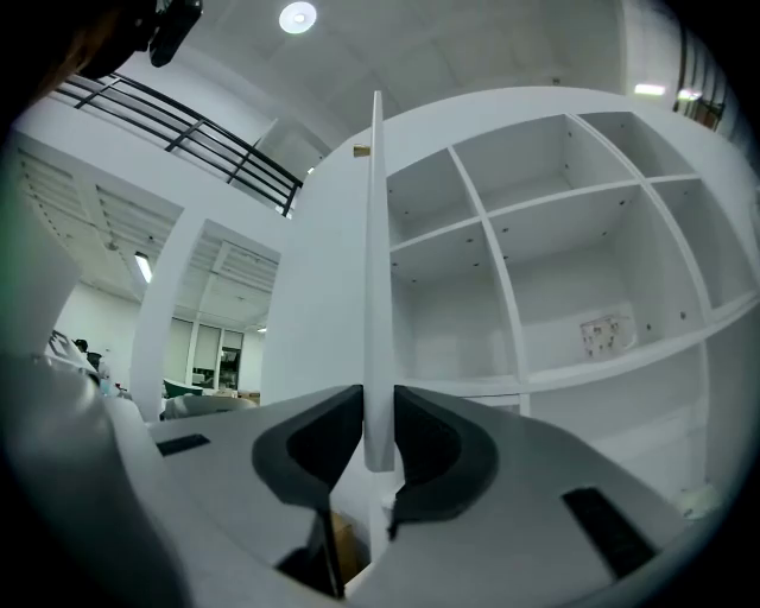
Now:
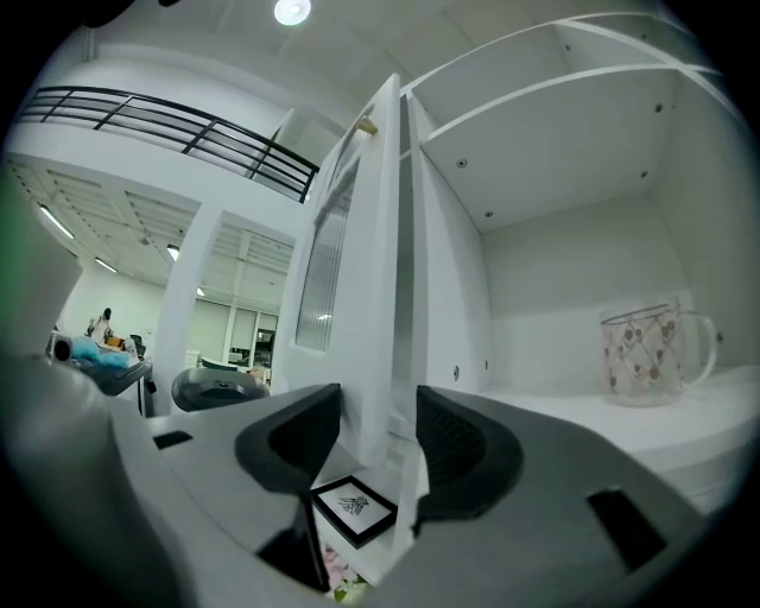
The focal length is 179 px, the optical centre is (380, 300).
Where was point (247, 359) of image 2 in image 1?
[211, 380]
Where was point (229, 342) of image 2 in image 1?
[192, 362]
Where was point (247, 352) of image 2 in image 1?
[210, 372]
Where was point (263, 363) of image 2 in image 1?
[228, 385]
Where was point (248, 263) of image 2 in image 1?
[221, 276]
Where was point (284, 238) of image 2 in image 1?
[267, 252]
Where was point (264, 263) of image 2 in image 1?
[238, 276]
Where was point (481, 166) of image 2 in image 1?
[514, 234]
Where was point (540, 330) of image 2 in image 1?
[539, 334]
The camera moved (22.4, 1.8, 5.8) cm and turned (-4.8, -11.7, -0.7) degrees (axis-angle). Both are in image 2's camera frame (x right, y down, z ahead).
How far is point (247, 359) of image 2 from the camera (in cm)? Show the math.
Same point in image 1: (211, 380)
Lens distortion: too large to triangulate
Estimated depth ≈ 467.2 cm
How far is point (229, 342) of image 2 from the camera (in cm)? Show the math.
Same point in image 1: (192, 362)
Lens distortion: too large to triangulate
Estimated depth ≈ 432.2 cm
